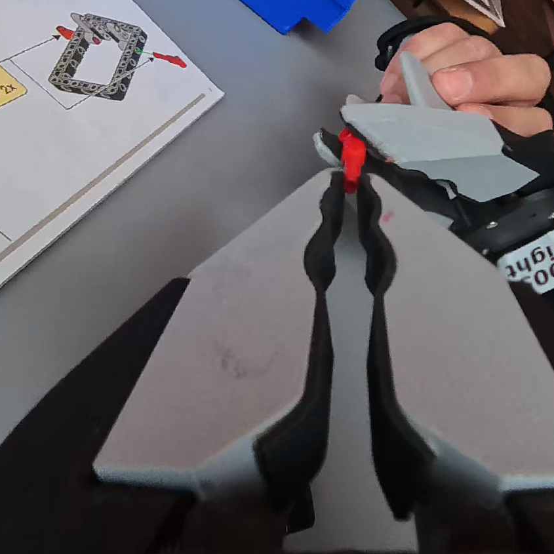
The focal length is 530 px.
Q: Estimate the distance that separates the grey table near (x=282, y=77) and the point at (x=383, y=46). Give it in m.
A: 0.101 m
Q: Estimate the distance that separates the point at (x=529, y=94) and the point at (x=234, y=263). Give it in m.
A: 0.178 m
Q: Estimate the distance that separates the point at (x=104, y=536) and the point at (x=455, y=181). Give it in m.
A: 0.163 m
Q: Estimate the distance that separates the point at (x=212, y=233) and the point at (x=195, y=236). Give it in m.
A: 0.010 m
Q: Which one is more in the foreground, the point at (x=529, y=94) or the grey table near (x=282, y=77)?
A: The point at (x=529, y=94)
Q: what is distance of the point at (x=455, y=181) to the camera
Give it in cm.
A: 18.7 cm
